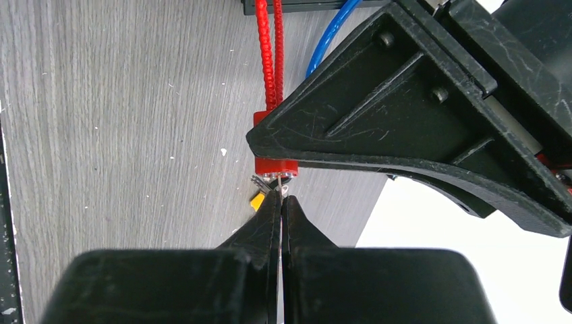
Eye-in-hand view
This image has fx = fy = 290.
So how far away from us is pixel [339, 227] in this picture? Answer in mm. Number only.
697
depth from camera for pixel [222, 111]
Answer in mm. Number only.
322
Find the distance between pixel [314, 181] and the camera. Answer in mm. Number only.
519
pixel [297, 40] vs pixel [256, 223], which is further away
pixel [297, 40]
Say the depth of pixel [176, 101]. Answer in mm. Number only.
283
